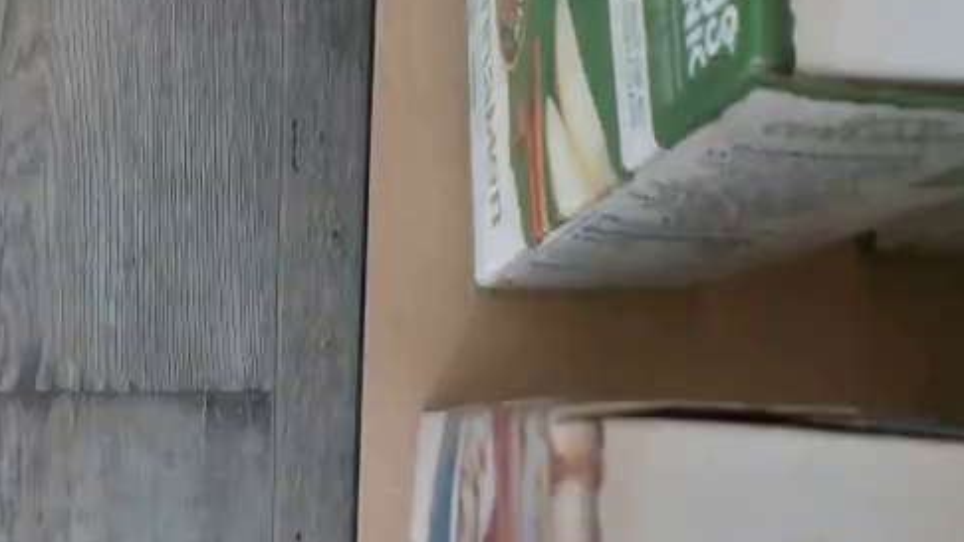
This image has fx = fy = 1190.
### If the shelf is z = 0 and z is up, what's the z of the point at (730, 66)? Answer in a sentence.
It's 7.7 inches up.

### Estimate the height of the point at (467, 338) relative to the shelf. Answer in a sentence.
It's 0.0 inches up.

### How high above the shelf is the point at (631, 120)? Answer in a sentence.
It's 6.2 inches up.

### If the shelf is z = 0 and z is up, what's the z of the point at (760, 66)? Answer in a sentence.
Its height is 7.8 inches.

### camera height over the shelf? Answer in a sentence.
It's 12.7 inches up.

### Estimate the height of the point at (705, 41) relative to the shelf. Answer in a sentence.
It's 7.4 inches up.

